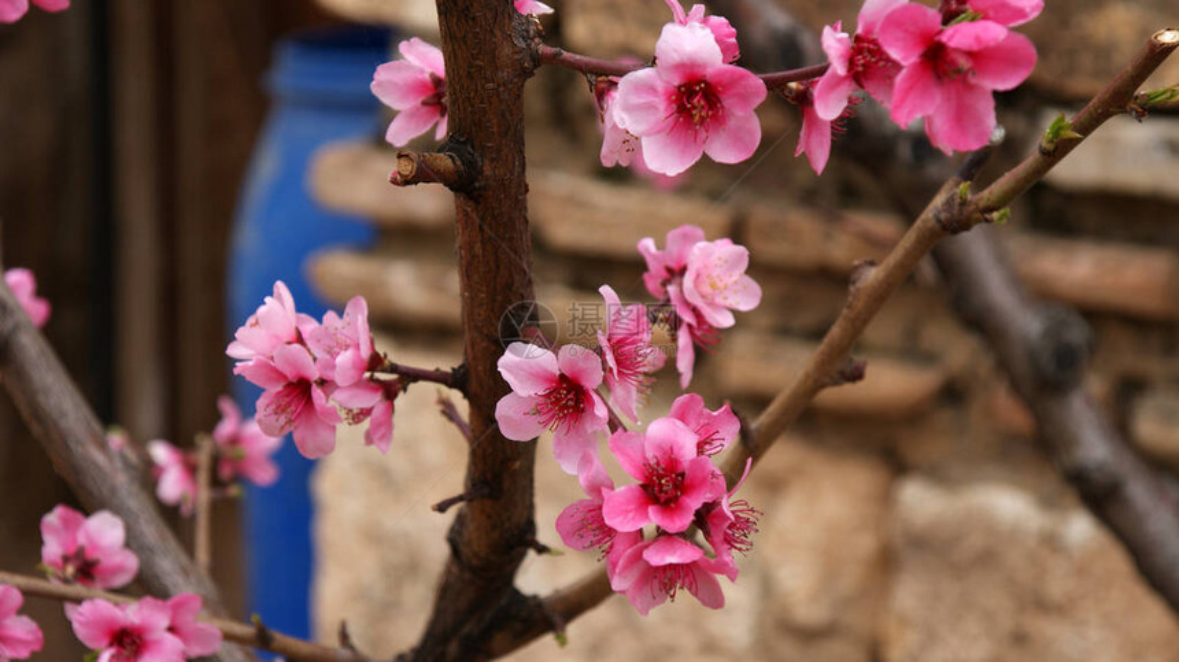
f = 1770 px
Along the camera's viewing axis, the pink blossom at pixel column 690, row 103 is 465 millimeters out.
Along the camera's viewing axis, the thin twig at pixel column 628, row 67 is 466 millimeters out.
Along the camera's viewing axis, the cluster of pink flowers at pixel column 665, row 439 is 461 millimeters out.
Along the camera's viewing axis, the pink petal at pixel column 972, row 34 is 429 millimeters out.
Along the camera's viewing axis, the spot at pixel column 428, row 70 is 527 millimeters out.
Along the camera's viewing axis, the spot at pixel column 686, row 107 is 465 millimeters out.
